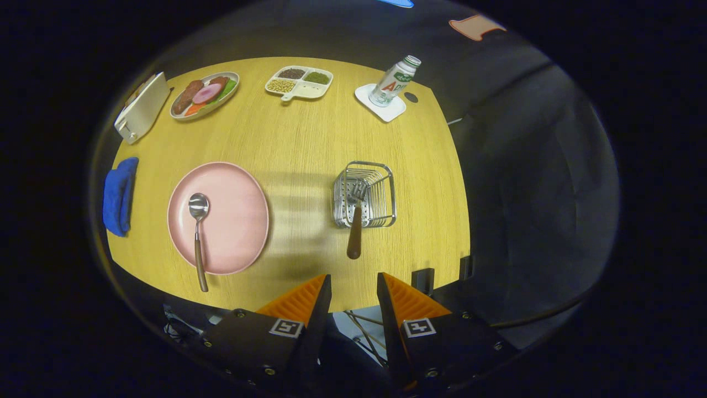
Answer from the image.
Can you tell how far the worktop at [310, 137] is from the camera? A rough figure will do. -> 348 mm
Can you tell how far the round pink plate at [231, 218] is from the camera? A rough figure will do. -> 256 mm
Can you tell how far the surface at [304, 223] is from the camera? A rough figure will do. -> 310 mm
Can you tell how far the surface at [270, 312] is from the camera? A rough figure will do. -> 78 mm
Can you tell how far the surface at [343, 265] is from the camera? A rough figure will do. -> 319 mm
